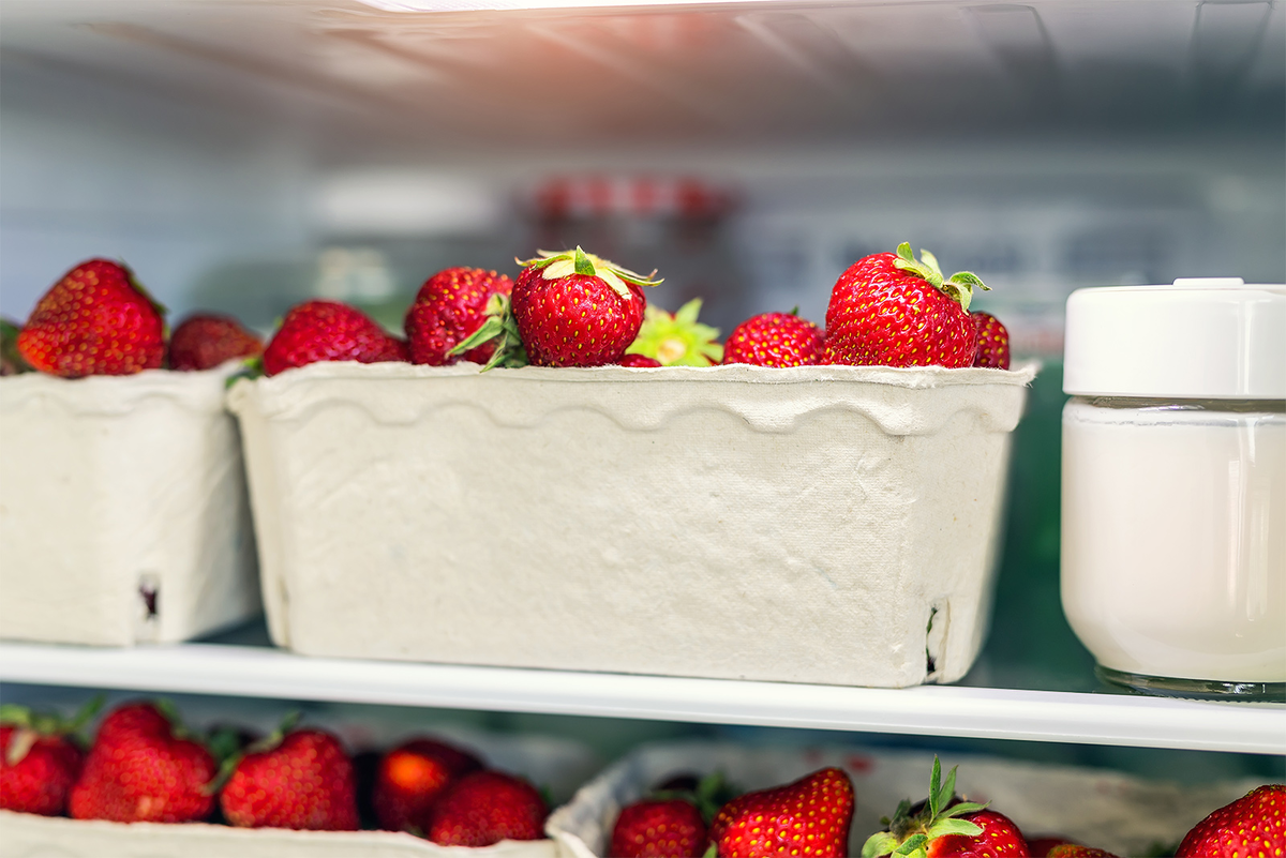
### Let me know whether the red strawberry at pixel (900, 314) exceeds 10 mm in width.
yes

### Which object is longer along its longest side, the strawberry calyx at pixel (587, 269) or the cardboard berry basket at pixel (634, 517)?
the cardboard berry basket

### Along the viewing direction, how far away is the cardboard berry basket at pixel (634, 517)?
roughly 399 mm

